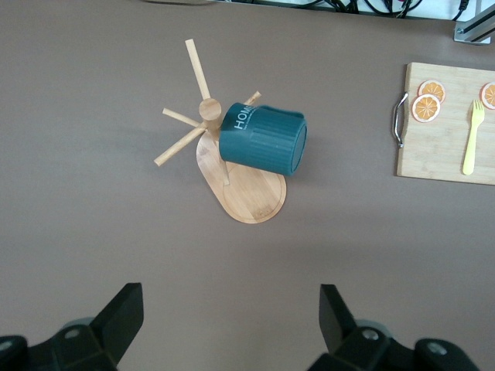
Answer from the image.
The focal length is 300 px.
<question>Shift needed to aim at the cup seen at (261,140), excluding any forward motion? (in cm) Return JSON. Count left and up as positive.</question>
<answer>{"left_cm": -2.5, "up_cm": 10.4}</answer>
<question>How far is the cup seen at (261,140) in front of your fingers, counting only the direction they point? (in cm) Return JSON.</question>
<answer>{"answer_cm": 21.6}</answer>
